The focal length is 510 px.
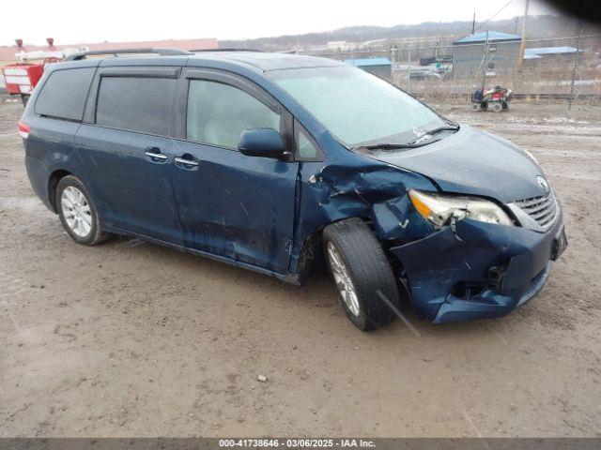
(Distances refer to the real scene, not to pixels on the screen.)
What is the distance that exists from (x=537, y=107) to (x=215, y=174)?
14.4 meters

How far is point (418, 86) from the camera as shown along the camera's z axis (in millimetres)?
19797

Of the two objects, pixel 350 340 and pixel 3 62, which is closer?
pixel 350 340

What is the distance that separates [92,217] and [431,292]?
3.46m

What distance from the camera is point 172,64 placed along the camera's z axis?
4.12m

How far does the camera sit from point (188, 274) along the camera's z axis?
14.6 feet

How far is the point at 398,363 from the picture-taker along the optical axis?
3.06 metres

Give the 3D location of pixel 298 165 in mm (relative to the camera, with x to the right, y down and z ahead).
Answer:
(-16, -398, 3379)

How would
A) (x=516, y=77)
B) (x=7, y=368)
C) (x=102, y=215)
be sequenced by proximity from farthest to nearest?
(x=516, y=77) > (x=102, y=215) > (x=7, y=368)

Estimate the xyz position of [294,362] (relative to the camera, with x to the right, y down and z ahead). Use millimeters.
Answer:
(-38, 851, 3129)

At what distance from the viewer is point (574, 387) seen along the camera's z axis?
2.77 m

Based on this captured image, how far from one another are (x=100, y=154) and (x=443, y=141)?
2939mm

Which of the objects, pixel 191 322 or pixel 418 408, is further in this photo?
pixel 191 322

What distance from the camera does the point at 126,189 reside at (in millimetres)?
4410

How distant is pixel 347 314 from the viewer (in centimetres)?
344

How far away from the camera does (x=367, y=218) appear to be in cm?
322

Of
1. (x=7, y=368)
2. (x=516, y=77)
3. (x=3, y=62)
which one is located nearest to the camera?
(x=7, y=368)

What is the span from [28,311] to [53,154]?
1.76 metres

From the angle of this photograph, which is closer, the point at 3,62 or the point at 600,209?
the point at 600,209

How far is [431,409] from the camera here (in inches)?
105

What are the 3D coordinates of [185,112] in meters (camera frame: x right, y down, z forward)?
(-0.91, -0.89, 3.99)

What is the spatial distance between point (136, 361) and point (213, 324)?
60cm

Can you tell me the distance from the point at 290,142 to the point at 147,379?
5.74 ft
